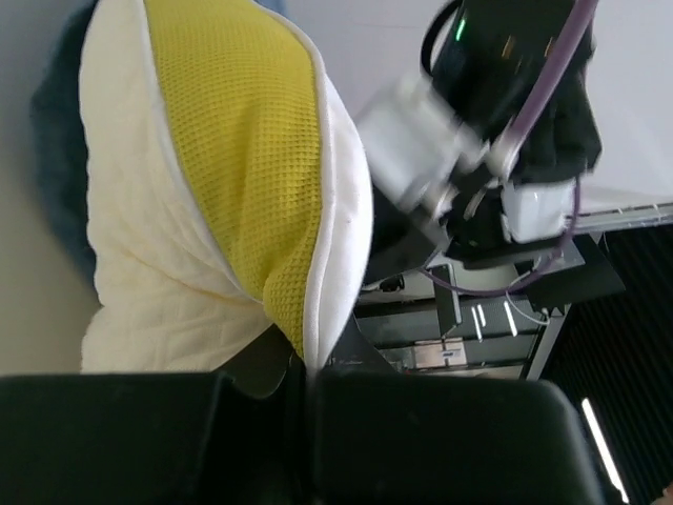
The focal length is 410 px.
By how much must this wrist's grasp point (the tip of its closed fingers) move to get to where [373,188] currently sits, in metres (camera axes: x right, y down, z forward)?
(0.026, -0.053, 0.075)

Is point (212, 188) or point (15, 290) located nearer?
point (212, 188)

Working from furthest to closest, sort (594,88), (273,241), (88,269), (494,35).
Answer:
(594,88) → (88,269) → (494,35) → (273,241)

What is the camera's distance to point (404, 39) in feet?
2.271

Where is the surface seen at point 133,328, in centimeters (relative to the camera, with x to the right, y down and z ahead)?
(-7.6, 2.7, 15.3)

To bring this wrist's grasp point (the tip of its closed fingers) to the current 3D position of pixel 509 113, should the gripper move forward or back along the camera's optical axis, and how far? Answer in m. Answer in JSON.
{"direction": "forward", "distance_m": 0.074}

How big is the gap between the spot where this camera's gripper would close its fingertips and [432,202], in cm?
10.1

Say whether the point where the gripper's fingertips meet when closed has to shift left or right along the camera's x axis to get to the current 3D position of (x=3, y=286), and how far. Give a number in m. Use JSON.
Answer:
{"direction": "left", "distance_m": 0.174}

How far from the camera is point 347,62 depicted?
2.364 ft

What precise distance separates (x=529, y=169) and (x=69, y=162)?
1.026 feet

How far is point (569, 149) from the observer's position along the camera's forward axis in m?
0.267

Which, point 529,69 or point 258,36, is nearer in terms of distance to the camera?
point 258,36

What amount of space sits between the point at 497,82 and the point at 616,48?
59.4 cm

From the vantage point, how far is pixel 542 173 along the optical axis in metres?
0.272

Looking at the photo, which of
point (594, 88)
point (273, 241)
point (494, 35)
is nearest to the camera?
point (273, 241)

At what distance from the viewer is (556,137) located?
26.5 cm

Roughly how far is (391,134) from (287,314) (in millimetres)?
150

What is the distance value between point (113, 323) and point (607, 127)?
854 millimetres

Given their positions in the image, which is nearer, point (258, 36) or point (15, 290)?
point (258, 36)

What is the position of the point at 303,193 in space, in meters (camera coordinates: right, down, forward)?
(-0.008, -0.016, 0.106)

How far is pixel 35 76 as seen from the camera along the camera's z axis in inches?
10.37

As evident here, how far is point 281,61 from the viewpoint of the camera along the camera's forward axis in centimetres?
11.6

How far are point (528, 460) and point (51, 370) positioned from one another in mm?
289

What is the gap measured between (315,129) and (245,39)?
0.039 m

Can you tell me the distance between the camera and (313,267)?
9.6 cm

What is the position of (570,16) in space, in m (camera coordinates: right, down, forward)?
(0.112, -0.115, 0.196)

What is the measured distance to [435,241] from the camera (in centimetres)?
21.7
